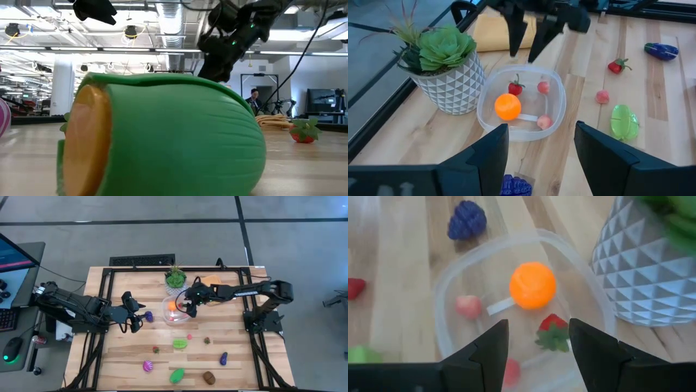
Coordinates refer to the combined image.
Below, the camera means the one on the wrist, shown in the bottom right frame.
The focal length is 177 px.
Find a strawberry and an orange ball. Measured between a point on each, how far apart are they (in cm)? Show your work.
Strawberry: at (552, 329), depth: about 17.6 cm
Orange ball: at (533, 285), depth: about 18.4 cm
Gap across the image: about 4.8 cm
Depth gap = 18.4 - 17.6 = 0.8 cm
Total distance = sqrt(gap across the image^2 + depth gap^2) = sqrt(4.8^2 + 0.8^2) = 4.9 cm
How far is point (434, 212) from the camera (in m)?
0.321
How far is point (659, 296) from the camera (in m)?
0.135
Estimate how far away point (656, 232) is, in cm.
10.6
